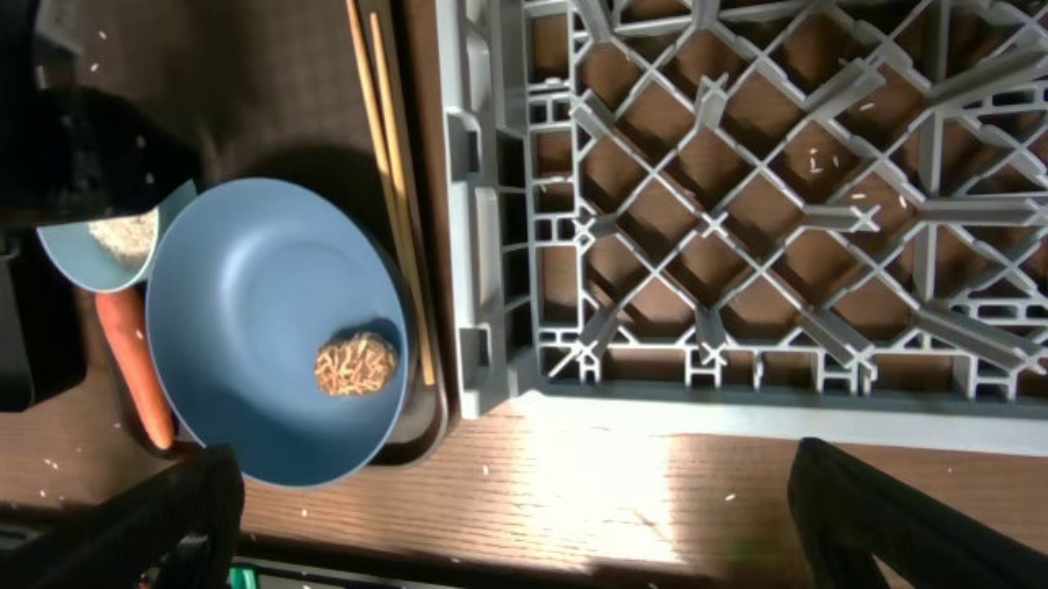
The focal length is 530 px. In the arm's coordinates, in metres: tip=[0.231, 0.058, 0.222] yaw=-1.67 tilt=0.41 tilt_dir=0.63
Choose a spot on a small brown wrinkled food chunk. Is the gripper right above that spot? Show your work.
Small brown wrinkled food chunk: at (354, 368)
Going straight down, the gripper lands at: (628, 307)
Error right in the image ≈ -0.175 m
Error up in the image ≈ -0.049 m
Image right, in the arm's axes = (cos(yaw), sin(yaw)) = (cos(-1.67), sin(-1.67)) = (-0.099, -0.995)
Image up, in the arm's axes = (-sin(yaw), cos(yaw)) = (0.995, -0.099)
Move = error right × image right + error up × image up = -0.175 × (-0.099, -0.995) + (-0.049) × (0.995, -0.099) = (-0.031, 0.179) m
Goal = tip + move = (0.231, 0.058) + (-0.031, 0.179) = (0.200, 0.237) m
Length of the move = √((-0.031)² + 0.179²) = 0.182 m
Lined up (within 0.02 m)? 0.182 ≥ 0.02, so no
